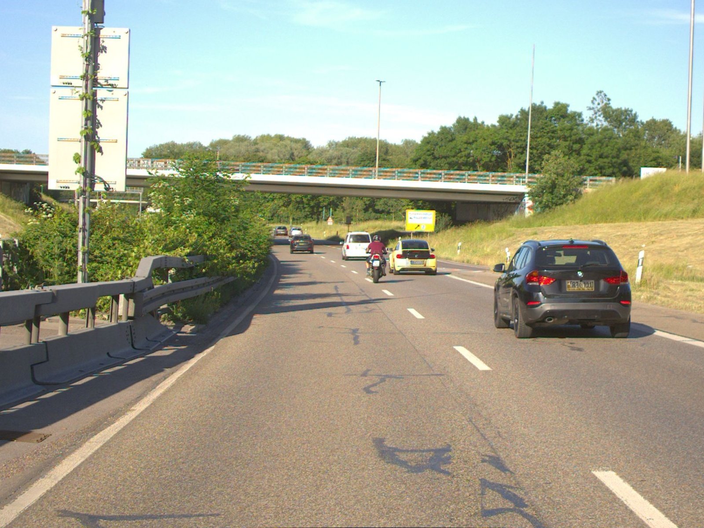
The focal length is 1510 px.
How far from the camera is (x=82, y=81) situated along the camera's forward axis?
25522 mm

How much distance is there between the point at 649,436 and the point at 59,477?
4665 mm

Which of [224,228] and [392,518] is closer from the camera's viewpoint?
[392,518]

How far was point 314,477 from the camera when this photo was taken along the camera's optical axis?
9610mm

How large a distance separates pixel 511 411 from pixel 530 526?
17.4 feet

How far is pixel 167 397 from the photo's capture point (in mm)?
14402

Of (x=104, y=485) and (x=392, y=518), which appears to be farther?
(x=104, y=485)

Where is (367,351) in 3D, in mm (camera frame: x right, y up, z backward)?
(208, -1178, -20417)

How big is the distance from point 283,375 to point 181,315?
9.14 m

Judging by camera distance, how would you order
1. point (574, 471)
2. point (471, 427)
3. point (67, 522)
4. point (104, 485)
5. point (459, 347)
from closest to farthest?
point (67, 522) → point (104, 485) → point (574, 471) → point (471, 427) → point (459, 347)

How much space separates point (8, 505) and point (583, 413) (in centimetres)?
599

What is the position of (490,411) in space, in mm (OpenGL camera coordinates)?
(1217, -1291, -13260)

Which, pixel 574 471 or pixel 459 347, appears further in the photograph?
pixel 459 347

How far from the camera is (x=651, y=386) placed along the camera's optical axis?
50.8 feet

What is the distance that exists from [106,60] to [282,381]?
11033mm

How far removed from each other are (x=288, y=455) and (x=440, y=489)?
1818mm

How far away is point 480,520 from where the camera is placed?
8.23 metres

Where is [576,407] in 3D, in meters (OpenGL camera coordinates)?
(2.03, -1.29, -13.64)

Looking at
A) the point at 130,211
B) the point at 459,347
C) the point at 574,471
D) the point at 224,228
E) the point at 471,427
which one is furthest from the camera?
the point at 224,228

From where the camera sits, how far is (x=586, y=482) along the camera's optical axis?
9449 millimetres

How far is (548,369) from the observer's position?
17606 millimetres

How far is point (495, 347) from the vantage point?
20.7 meters

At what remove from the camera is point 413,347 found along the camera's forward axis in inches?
819
